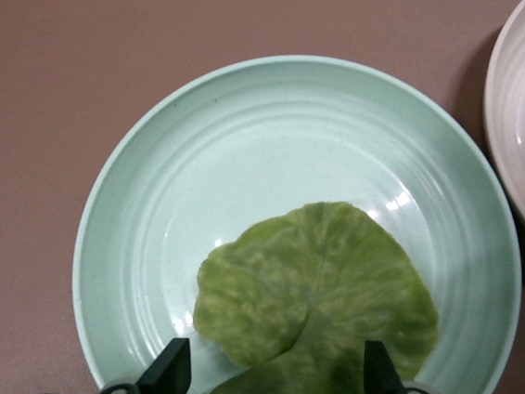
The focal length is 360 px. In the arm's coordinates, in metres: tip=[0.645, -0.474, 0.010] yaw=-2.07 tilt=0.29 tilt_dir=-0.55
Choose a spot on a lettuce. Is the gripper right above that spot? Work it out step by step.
Lettuce: at (315, 307)
Spot straight below the gripper: (277, 363)
Error right in the image ≈ 0.018 m
Error up in the image ≈ 0.025 m
Image right, in the arm's axes = (cos(yaw), sin(yaw)) = (cos(-2.07), sin(-2.07)) = (-0.479, -0.878)
Image up, in the arm's axes = (-sin(yaw), cos(yaw)) = (0.878, -0.479)
Move = error right * image right + error up * image up = 0.018 * (-0.479, -0.878) + 0.025 * (0.878, -0.479) = (0.013, -0.028) m
Goal = tip + move = (0.645, -0.474) + (0.013, -0.028) = (0.658, -0.502) m
Length of the move = sqrt(0.013^2 + (-0.028)^2) = 0.031 m
Lined up (within 0.02 m)? 0.031 >= 0.02, so no
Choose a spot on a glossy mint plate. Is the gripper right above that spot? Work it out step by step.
Glossy mint plate: at (278, 130)
Spot straight below the gripper: (277, 363)
Error right in the image ≈ 0.001 m
Error up in the image ≈ 0.118 m
Image right, in the arm's axes = (cos(yaw), sin(yaw)) = (cos(-2.07), sin(-2.07)) = (-0.479, -0.878)
Image up, in the arm's axes = (-sin(yaw), cos(yaw)) = (0.878, -0.479)
Move = error right * image right + error up * image up = 0.001 * (-0.479, -0.878) + 0.118 * (0.878, -0.479) = (0.103, -0.057) m
Goal = tip + move = (0.645, -0.474) + (0.103, -0.057) = (0.748, -0.531) m
Length of the move = sqrt(0.103^2 + (-0.057)^2) = 0.118 m
Lined up (within 0.02 m)? 0.118 >= 0.02, so no
